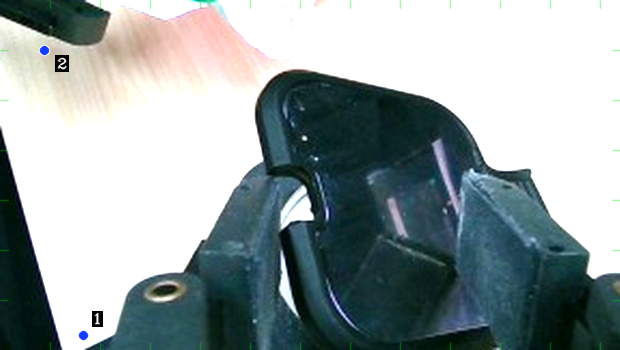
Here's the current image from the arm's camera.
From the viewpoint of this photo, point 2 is 28 centimetres away.
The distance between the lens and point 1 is 21 centimetres.
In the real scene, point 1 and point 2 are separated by 17 centimetres, point to point.
